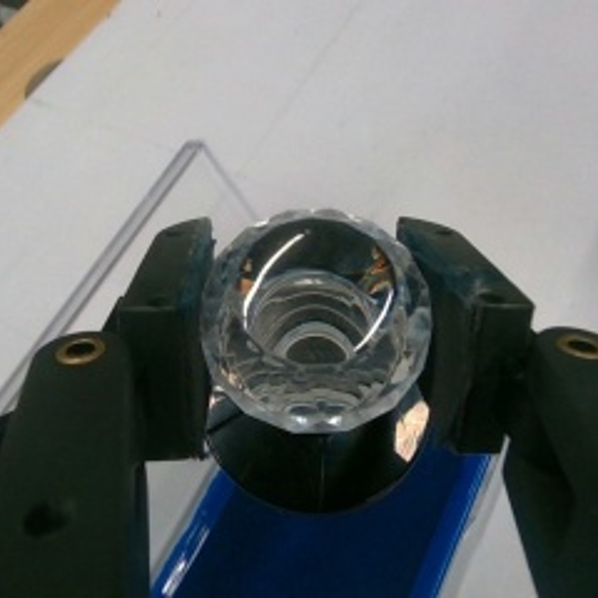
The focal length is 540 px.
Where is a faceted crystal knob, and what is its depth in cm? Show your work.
Position in the image: (297, 277)
Edges: (316, 210), (316, 432)
Span in pixels = 432 - 210 = 222 px
True span ≈ 4.1 cm
Distance from the camera = focal length * true span / span in pixels = 540 * 4.1 / 222 = 10.0 cm
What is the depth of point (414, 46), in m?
0.295
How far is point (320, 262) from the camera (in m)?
0.102
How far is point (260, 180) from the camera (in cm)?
26.9
